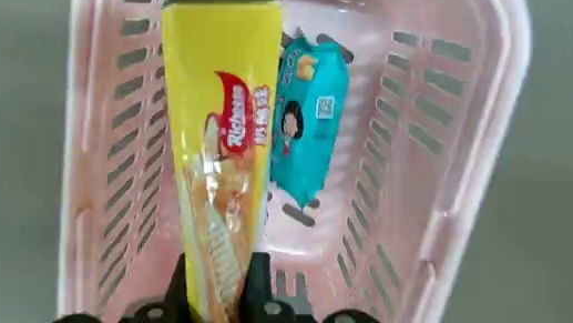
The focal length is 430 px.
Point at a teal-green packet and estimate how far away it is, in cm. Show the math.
Pixel: (307, 119)
Opposite edges: (296, 201), (320, 34)
Size in pixels = √((320 - 296)² + (201 - 34)²) = 169 px
Actual size ≈ 12.8 cm
Depth = focal length × actual size / size in pixels = 430 × 12.8 / 169 = 32.6 cm
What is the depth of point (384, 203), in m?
0.281
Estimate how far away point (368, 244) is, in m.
0.299
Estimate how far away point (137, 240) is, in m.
0.315
